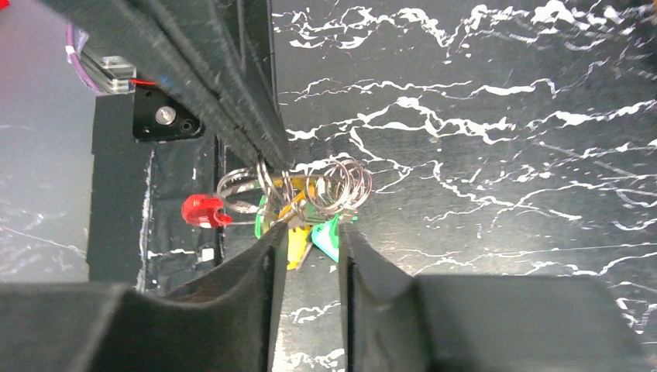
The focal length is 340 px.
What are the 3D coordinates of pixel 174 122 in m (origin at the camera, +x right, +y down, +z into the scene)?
(-0.153, -0.066, 0.332)

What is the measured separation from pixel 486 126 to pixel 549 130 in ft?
0.203

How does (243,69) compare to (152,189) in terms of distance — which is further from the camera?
(152,189)

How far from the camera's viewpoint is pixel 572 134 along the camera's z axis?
0.324 metres

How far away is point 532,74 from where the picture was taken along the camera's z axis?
1.118 feet

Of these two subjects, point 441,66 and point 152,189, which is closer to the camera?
point 152,189

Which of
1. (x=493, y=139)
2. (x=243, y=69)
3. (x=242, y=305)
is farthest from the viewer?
(x=493, y=139)

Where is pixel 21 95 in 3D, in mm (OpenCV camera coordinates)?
(-323, -98, 348)

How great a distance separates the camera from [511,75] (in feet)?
1.119

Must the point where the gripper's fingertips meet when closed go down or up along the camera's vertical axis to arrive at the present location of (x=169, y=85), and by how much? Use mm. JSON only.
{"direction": "up", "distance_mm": 48}

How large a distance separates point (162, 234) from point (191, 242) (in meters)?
0.029

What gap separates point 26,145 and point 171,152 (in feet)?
0.489

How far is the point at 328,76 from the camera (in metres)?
0.345

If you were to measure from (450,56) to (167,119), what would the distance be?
29.5 centimetres

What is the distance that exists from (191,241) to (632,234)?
1.314ft

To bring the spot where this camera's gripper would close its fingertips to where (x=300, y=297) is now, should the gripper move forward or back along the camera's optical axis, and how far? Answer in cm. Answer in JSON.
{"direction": "forward", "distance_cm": 14.3}

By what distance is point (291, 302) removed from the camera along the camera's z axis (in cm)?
29.2

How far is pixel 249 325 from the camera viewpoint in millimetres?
72

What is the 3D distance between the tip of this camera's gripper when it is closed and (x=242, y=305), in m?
0.082

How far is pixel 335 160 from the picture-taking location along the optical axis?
32.2 centimetres

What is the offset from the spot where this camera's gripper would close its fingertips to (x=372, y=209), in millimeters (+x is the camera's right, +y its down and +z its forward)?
(48, 1, 161)

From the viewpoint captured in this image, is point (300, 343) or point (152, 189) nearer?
point (300, 343)

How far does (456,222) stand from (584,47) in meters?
0.237

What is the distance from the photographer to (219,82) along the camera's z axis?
0.333 ft

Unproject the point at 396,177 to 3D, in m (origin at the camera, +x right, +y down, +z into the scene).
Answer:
(0.063, -0.012, 0.317)

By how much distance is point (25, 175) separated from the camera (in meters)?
0.326

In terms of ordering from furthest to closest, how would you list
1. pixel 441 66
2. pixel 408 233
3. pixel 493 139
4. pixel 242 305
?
pixel 441 66 → pixel 493 139 → pixel 408 233 → pixel 242 305
